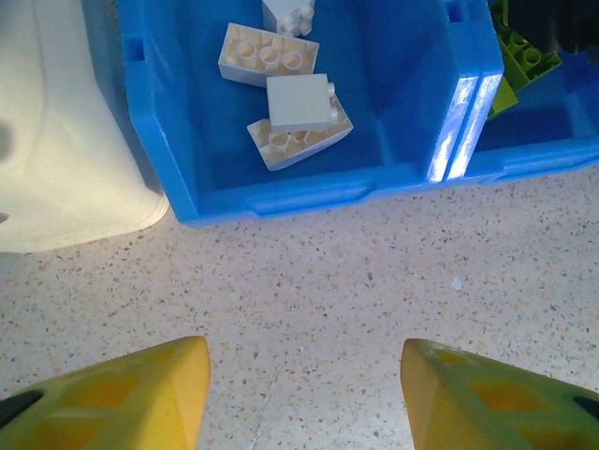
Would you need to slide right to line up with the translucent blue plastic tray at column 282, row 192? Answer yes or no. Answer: No.
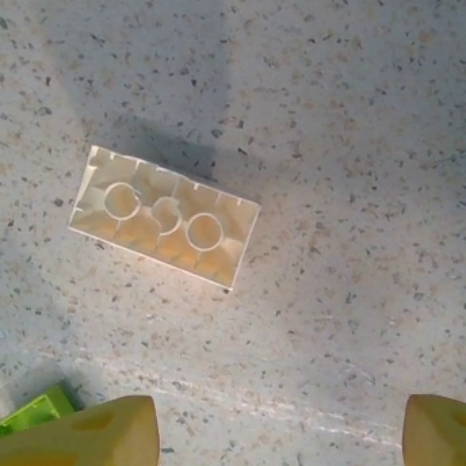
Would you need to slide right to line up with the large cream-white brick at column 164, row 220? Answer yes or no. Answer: No.
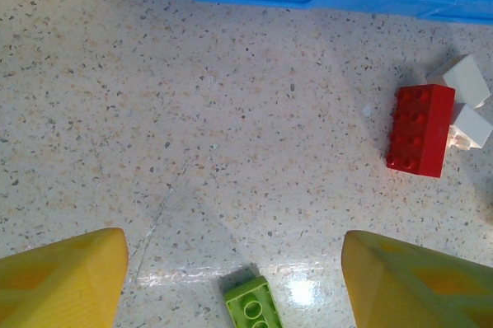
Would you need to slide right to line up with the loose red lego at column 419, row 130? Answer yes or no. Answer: Yes.
